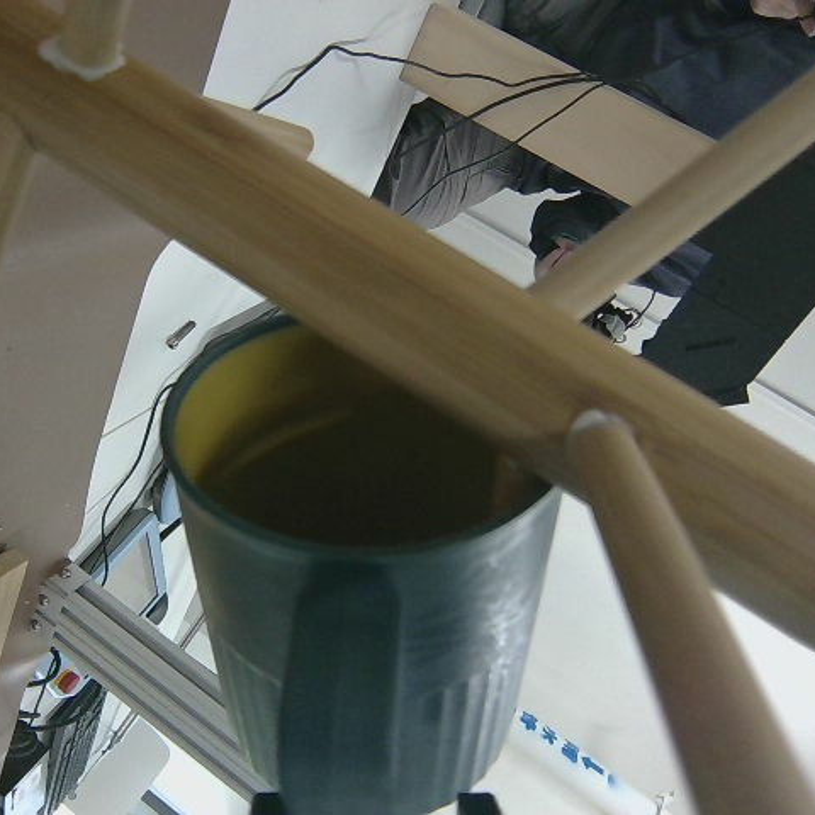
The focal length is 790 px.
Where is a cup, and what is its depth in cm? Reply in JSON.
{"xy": [359, 700], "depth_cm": 12.7}
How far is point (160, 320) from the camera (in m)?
0.782
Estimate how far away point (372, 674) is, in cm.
12.4
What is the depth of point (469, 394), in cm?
12.8
